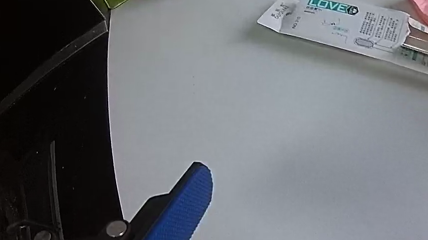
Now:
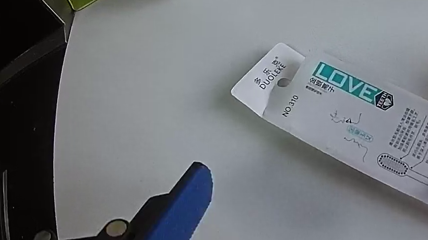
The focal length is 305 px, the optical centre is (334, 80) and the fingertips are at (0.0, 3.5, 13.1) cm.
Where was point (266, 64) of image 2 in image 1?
[276, 6]
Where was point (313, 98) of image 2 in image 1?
[309, 16]
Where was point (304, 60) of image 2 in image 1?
[299, 1]
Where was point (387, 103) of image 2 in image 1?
[354, 11]
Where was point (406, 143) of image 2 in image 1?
[370, 30]
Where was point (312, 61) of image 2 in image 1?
out of view
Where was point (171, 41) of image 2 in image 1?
[203, 10]
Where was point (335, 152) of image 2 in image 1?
[327, 41]
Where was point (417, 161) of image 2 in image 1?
[379, 39]
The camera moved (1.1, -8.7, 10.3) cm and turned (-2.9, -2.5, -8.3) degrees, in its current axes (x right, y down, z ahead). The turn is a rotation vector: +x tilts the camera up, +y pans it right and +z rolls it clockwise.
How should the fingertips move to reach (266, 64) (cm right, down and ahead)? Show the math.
Same point in image 1: (276, 6)
Lens distortion: small
Without the rotation = (276, 6) rotated by (2.9, 2.5, 8.3) degrees = (301, -17)
Disparity in y = -17 - 64 = -81 px
Pixels from centre = -17 - 80 = -97 px
Depth = (focal length * move down - pixels from centre * move ahead) / disparity = (305 * (-8.7) - (-97) * 10.3) / (-81) = (-2653.5 - (-999.1)) / (-81) = -1654.4 / (-81) = 20.4 cm
Right of the camera = (x - centre x) * depth / focal length = (266 - 334) * 20.4 / 305 = -4.5 cm
Down from the camera = (y - centre y) * depth / focal length = (64 - 80) * 20.4 / 305 = -1.1 cm
Offset = (right, down, depth) - fingertips = (-4.5, -1.1, 20.4) - (0.0, 3.5, 13.1) = (-4.5, -4.6, 7.3) cm
If I closed now, would that point be between the fingertips? no
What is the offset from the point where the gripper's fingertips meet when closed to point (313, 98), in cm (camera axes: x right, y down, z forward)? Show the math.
Same point in image 1: (309, 16)
Lens distortion: small
Without the rotation = (309, 16) rotated by (2.9, 2.5, 8.3) degrees = (333, -2)
Disparity in y = -2 - 98 = -100 px
Pixels from centre = -2 - 80 = -82 px
Depth = (focal length * move down - pixels from centre * move ahead) / disparity = (305 * (-8.7) - (-82) * 10.3) / (-100) = (-2653.5 - (-844.6)) / (-100) = -1808.9 / (-100) = 18.1 cm
Right of the camera = (x - centre x) * depth / focal length = (313 - 334) * 18.1 / 305 = -1.2 cm
Down from the camera = (y - centre y) * depth / focal length = (98 - 80) * 18.1 / 305 = 1.1 cm
Offset = (right, down, depth) - fingertips = (-1.2, 1.1, 18.1) - (0.0, 3.5, 13.1) = (-1.2, -2.4, 5.0) cm
If I closed now, would that point be between the fingertips? no
